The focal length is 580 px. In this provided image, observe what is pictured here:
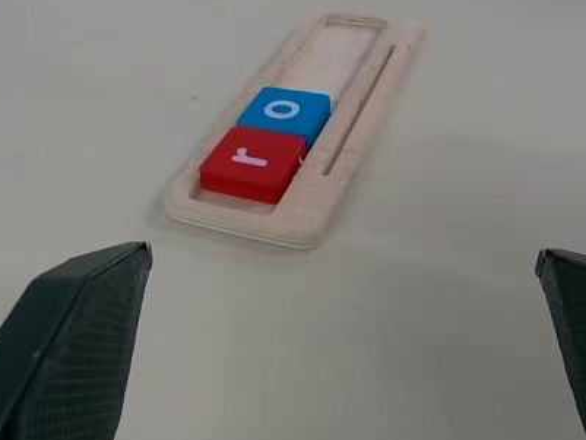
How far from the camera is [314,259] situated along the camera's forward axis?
0.626ft

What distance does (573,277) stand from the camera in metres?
0.089

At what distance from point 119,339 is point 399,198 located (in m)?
0.146

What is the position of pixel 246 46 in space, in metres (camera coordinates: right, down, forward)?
(-0.025, -0.093, 0.307)

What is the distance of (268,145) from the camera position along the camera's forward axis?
220 millimetres

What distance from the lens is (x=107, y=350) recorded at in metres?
0.078

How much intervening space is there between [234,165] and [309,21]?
0.147 meters

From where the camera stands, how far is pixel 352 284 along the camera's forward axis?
18.1 centimetres

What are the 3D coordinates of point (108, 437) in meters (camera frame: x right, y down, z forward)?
(-0.026, 0.030, 0.079)

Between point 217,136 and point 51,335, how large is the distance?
178 mm

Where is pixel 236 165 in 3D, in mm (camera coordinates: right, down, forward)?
(-21, -20, 212)

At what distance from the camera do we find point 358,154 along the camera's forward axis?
0.224 metres

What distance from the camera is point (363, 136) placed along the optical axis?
0.232 meters

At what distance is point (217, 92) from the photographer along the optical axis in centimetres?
27.2

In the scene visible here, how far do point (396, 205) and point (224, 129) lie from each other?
8.1 cm

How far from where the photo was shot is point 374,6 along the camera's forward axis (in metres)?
0.340
